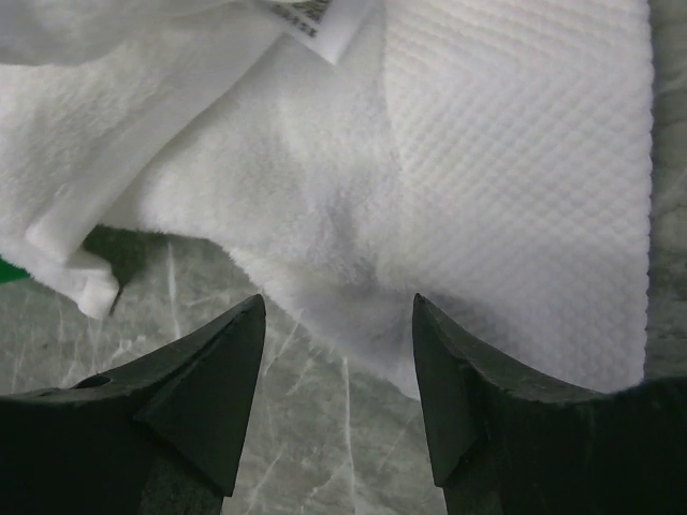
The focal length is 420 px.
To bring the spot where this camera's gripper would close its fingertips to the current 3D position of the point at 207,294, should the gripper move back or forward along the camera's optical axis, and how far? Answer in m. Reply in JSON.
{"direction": "forward", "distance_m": 0.065}

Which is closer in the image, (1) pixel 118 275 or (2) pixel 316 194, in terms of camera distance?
(2) pixel 316 194

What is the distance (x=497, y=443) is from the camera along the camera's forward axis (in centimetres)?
6.1

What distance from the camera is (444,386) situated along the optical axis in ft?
0.314

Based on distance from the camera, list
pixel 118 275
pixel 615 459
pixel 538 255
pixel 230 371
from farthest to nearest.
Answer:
pixel 118 275 > pixel 538 255 > pixel 230 371 > pixel 615 459

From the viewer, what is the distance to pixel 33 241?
0.517 feet

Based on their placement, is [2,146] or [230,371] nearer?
[230,371]

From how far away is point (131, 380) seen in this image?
7.8cm

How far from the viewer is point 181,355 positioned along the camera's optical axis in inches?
3.64

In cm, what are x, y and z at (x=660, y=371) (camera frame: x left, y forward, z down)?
(-9.2, 12.5, 3.5)

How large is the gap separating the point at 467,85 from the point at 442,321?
76 mm

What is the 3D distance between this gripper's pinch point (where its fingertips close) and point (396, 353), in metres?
0.034

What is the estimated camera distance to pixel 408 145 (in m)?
0.148

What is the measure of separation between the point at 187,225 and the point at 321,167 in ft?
0.185

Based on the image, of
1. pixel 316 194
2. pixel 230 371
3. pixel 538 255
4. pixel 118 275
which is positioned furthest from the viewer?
pixel 118 275

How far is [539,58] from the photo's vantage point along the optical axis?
12.3cm

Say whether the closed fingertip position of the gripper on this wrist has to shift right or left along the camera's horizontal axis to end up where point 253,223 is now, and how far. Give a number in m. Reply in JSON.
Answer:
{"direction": "left", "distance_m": 0.031}

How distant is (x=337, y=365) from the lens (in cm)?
18.2

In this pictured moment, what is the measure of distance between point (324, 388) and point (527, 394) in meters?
0.132

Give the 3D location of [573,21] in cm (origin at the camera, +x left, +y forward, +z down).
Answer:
(-6.2, 11.7, -6.6)

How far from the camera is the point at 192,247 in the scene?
0.702 feet

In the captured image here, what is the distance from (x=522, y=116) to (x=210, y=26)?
0.364 ft

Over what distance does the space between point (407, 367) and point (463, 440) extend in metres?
0.084

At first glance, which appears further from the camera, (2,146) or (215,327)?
(2,146)

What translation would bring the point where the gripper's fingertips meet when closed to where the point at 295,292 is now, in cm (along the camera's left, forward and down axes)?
(1.7, 1.5, -0.4)

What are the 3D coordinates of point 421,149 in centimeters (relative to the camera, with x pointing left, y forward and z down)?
(-2.4, 14.6, -3.7)

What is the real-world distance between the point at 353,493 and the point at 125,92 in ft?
0.619
